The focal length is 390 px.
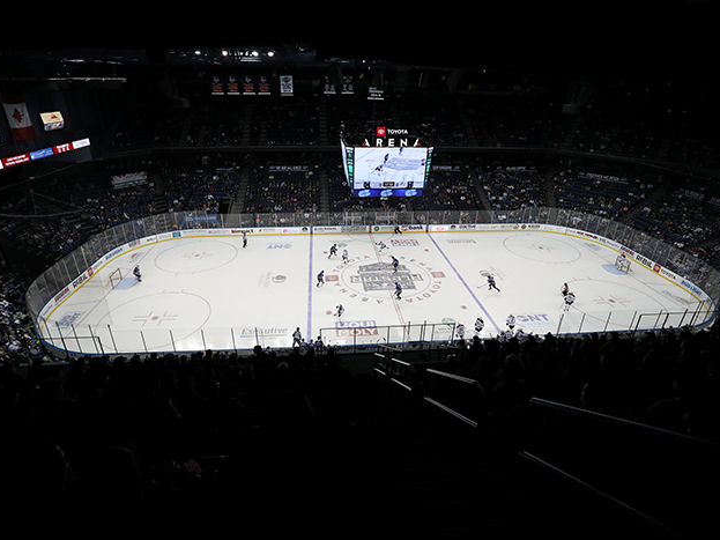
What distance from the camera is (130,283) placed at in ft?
71.3

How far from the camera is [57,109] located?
79.3 ft

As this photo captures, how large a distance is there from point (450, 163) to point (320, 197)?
14.2 metres

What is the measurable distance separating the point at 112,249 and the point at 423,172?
20.8 meters

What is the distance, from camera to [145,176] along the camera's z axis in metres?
34.1

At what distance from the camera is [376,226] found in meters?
31.1

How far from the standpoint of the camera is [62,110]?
2486 centimetres

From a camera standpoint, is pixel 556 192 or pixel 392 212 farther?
pixel 556 192

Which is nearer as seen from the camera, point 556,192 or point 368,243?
point 368,243

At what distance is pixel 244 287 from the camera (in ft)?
71.5

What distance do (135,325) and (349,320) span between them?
9716mm

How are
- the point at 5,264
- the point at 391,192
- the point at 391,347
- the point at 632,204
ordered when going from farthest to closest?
the point at 632,204 → the point at 391,192 → the point at 5,264 → the point at 391,347

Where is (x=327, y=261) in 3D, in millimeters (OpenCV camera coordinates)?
(-2115, -524, 25385)

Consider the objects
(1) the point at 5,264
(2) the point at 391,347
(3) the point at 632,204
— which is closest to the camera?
(2) the point at 391,347

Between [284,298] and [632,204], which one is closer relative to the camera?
[284,298]

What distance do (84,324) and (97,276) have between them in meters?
5.98

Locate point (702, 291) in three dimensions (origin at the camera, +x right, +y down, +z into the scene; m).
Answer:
(17.80, 1.15, 20.54)

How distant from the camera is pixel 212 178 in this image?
35.6 metres

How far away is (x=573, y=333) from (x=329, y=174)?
26622 millimetres

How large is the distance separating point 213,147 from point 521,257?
92.8 feet

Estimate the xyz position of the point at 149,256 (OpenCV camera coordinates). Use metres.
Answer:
(-13.94, -0.92, 25.73)

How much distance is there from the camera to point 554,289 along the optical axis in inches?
873

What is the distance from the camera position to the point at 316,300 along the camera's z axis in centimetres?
2029
